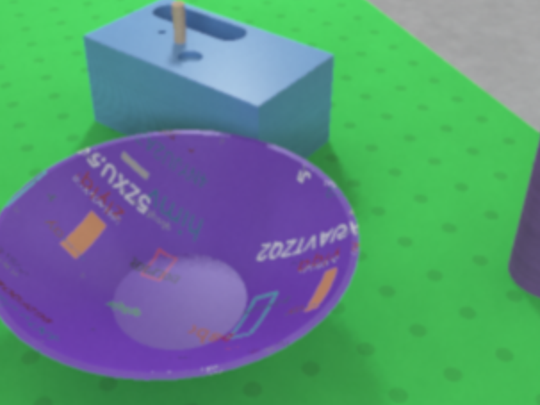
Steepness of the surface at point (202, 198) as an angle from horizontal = 40 degrees
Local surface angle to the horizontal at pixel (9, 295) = 47 degrees
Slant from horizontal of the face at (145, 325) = 0 degrees
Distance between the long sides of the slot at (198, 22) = 0.022 metres
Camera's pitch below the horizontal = 38 degrees
